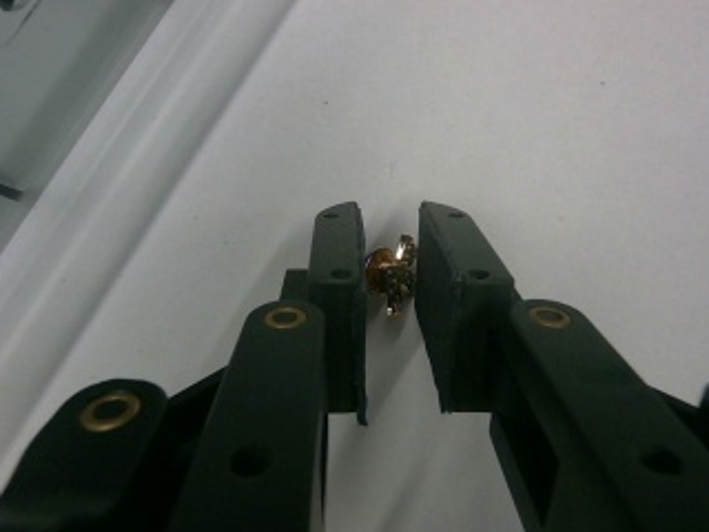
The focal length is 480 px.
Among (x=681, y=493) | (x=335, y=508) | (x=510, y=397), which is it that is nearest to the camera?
(x=681, y=493)

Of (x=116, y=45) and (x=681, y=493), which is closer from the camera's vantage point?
(x=681, y=493)

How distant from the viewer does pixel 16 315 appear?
0.109 m

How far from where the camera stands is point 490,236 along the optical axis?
11.4 cm

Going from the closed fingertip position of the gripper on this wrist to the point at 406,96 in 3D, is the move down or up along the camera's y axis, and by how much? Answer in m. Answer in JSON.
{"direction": "up", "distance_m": 0.044}

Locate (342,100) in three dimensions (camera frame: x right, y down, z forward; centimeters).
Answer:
(-0.3, -4.0, 11.7)

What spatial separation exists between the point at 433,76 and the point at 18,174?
0.100 metres

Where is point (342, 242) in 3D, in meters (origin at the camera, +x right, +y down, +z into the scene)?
(-0.002, -0.004, 0.091)

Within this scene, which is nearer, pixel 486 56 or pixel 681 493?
pixel 681 493

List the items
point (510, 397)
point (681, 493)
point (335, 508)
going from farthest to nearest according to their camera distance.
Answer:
point (335, 508)
point (510, 397)
point (681, 493)

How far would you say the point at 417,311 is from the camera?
0.329 ft

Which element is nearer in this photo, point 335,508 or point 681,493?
point 681,493

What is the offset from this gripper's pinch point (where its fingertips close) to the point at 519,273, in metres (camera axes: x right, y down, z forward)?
(0.029, 0.000, 0.001)

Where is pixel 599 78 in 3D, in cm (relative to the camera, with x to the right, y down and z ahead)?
(6.1, -4.7, 11.9)

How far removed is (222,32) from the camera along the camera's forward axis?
0.119m

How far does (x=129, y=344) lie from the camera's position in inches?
4.29

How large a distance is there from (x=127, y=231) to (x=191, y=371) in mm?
36

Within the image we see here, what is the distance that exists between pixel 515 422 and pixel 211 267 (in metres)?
0.073

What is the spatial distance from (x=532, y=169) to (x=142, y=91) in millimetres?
96

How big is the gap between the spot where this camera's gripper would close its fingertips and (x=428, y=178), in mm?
25

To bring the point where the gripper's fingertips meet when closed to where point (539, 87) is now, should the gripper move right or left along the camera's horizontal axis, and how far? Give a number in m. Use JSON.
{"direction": "right", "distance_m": 0.036}

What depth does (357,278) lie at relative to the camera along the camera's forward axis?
0.265 feet

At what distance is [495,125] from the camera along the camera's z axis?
11.7 centimetres

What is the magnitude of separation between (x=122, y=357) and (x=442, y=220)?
0.253 ft

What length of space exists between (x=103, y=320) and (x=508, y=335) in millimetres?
89

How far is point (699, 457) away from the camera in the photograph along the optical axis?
0.162 ft

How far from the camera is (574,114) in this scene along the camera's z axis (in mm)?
118
